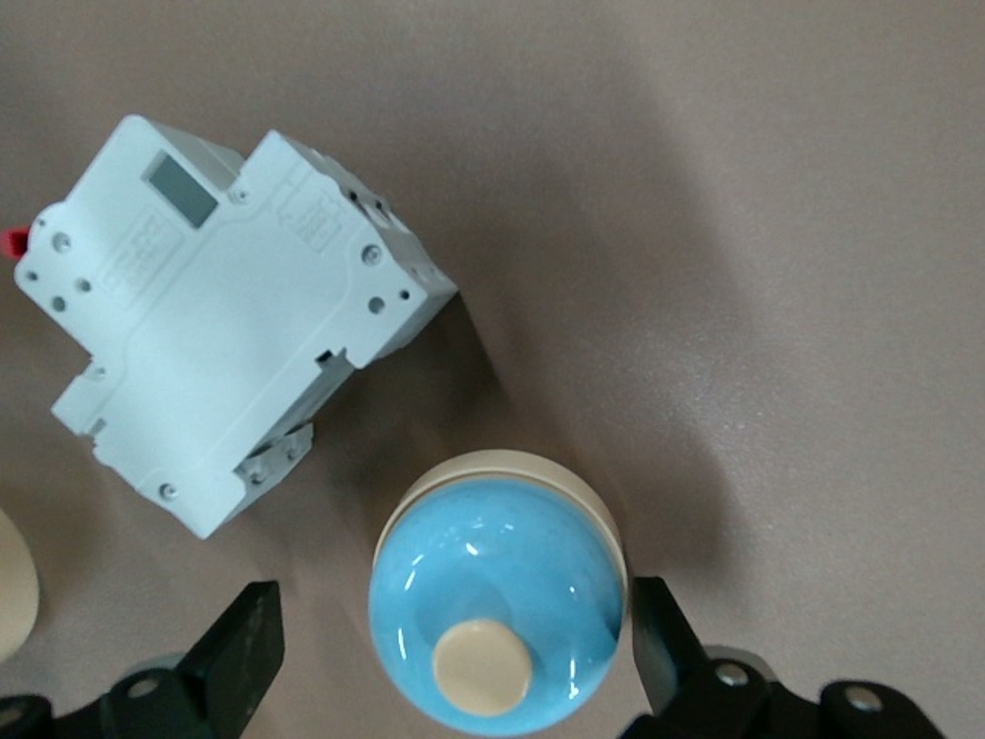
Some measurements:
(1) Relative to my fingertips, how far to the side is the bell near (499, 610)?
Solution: 11 mm right
